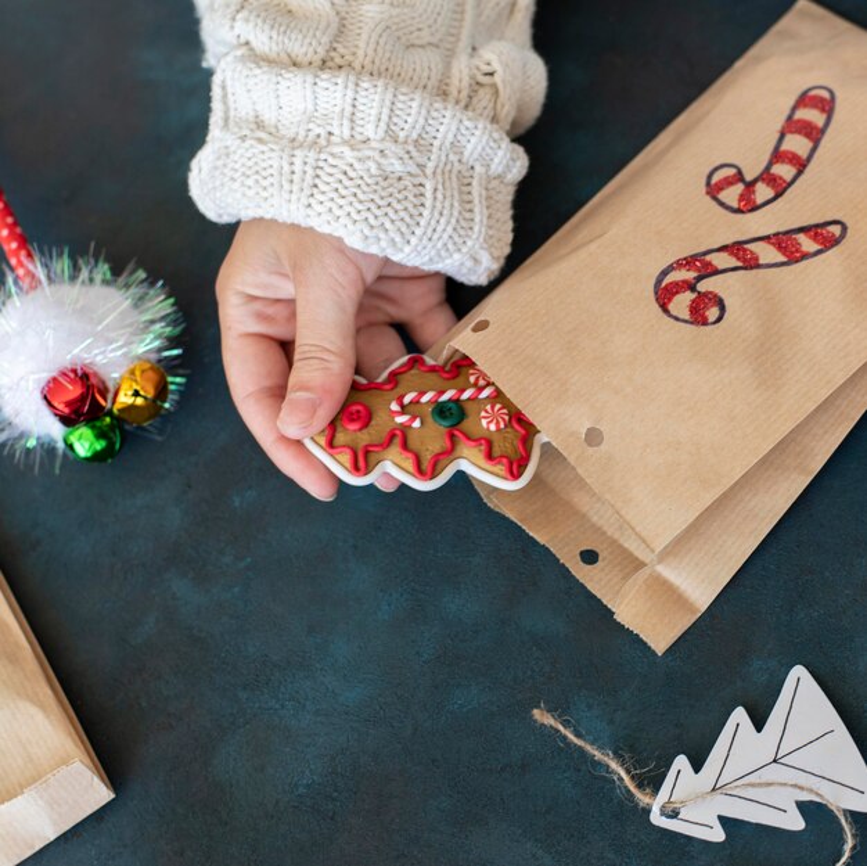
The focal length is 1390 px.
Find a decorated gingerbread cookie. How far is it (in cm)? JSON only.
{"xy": [430, 430], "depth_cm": 42.7}
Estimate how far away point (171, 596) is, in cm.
45.8
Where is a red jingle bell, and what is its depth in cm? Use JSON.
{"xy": [75, 395], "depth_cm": 45.6}
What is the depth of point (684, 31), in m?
0.524
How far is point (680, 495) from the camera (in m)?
0.414
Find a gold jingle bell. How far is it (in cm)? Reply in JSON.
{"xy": [141, 394], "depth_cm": 46.1}
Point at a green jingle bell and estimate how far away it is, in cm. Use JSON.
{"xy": [94, 439], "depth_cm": 46.0}
